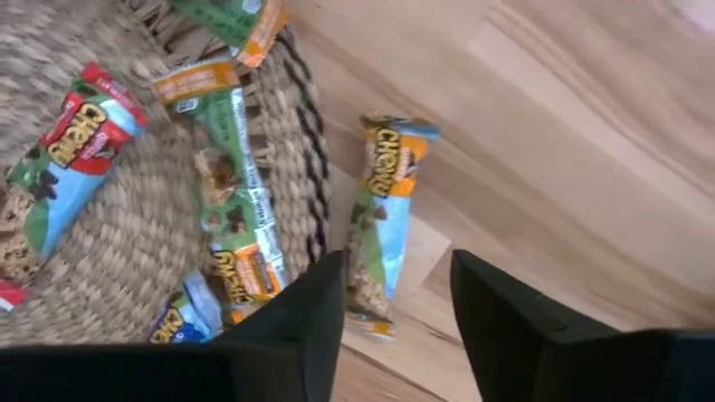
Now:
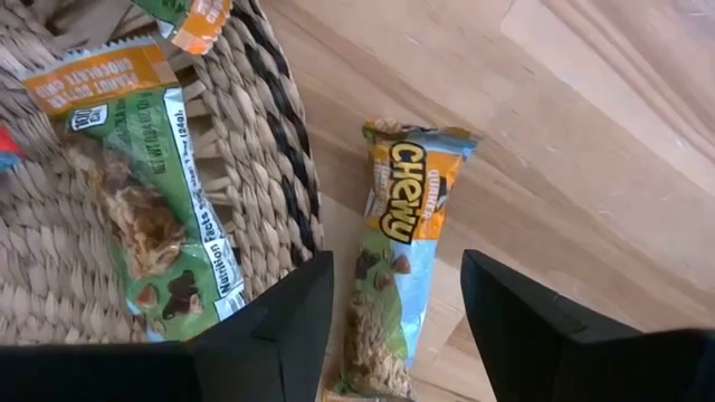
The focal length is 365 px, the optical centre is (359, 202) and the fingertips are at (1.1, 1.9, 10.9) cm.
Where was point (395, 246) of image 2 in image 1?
[376, 200]
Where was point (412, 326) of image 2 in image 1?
[392, 263]
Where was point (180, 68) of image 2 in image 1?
[241, 75]
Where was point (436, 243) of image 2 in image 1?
[409, 202]
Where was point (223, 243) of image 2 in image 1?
[262, 191]
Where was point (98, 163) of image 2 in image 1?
[191, 133]
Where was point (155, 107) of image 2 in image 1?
[225, 99]
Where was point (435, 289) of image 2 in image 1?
[411, 241]
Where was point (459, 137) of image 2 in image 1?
[426, 126]
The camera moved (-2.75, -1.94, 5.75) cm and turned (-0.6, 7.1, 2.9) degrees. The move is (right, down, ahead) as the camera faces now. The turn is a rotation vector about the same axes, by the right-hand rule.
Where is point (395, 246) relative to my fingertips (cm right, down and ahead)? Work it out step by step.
Same point in image 1: (376, 200)
Lens distortion: small
Corrected for the turn = (376, 200) rotated by (0.6, -7.1, -2.9) degrees = (330, 196)
Shift in x = 330 - 395 = -65 px
Pixels from centre = 330 - 359 = -29 px
Depth = (focal length · move right - pixels from centre · move ahead) / shift = (365 · (-2.75) - (-29) · 5.75) / (-65) = (-1003.75 - (-166.75)) / (-65) = -837 / (-65) = 12.9 cm
Right of the camera = (x - centre x) · depth / focal length = (395 - 359) · 12.9 / 365 = 1.3 cm
Down from the camera = (y - centre y) · depth / focal length = (246 - 202) · 12.9 / 365 = 1.6 cm
Offset = (right, down, depth) - fingertips = (1.3, 1.6, 12.9) - (1.1, 1.9, 10.9) = (0.2, -0.3, 2.0) cm
Between the fingers? no
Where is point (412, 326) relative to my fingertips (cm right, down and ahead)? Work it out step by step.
Same point in image 1: (392, 263)
Lens distortion: small
Corrected for the turn = (392, 263) rotated by (0.6, -7.1, -2.9) degrees = (350, 258)
Shift in y = 258 - 326 = -68 px
Pixels from centre = 258 - 202 = 56 px
Depth = (focal length · move down - pixels from centre · move ahead) / shift = (365 · (-1.94) - 56 · 5.75) / (-68) = (-708.1 - 322) / (-68) = -1030.1 / (-68) = 15.1 cm
Right of the camera = (x - centre x) · depth / focal length = (412 - 359) · 15.1 / 365 = 2.2 cm
Down from the camera = (y - centre y) · depth / focal length = (326 - 202) · 15.1 / 365 = 5.1 cm
Offset = (right, down, depth) - fingertips = (2.2, 5.1, 15.1) - (1.1, 1.9, 10.9) = (1.1, 3.2, 4.2) cm
Between the fingers? no
